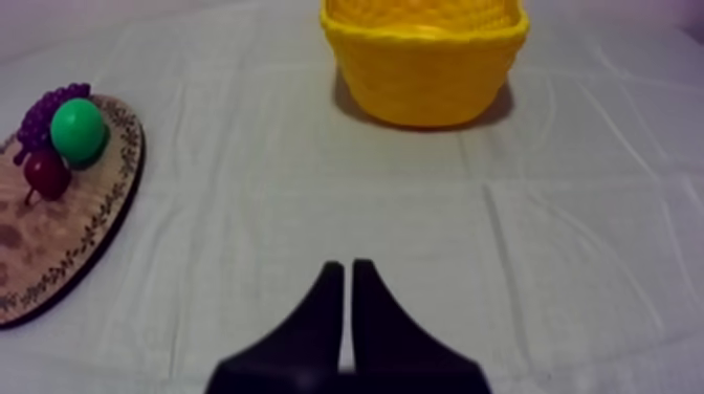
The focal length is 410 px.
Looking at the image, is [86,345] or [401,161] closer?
[86,345]

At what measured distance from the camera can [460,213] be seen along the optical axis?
0.312 m

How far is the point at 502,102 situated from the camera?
1.297 ft

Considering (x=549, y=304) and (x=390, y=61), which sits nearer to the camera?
(x=549, y=304)

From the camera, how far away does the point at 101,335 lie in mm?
248

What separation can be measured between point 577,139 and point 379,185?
0.677 feet

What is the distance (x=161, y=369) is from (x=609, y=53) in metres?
0.617

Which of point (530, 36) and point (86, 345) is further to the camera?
point (530, 36)

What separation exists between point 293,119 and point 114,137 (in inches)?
7.72

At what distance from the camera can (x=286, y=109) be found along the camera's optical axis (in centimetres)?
39.3

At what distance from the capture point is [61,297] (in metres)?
0.266

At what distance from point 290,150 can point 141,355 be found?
21.4 centimetres

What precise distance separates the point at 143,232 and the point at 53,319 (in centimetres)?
11.2

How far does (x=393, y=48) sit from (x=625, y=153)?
25.9cm

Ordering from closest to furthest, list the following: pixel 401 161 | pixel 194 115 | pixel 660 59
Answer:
pixel 401 161 < pixel 194 115 < pixel 660 59

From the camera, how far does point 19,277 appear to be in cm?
27.2

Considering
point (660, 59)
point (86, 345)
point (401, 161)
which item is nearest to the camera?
point (86, 345)

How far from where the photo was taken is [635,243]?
286mm

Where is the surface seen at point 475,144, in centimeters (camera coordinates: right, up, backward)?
(10.1, 4.9, -35.8)

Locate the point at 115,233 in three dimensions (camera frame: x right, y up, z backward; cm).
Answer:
(-21.5, -3.0, -30.6)

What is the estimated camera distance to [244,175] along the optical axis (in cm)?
34.1

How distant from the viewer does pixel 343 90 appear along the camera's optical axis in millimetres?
408

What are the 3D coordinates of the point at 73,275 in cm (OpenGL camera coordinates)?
(-23.8, -6.3, -26.9)
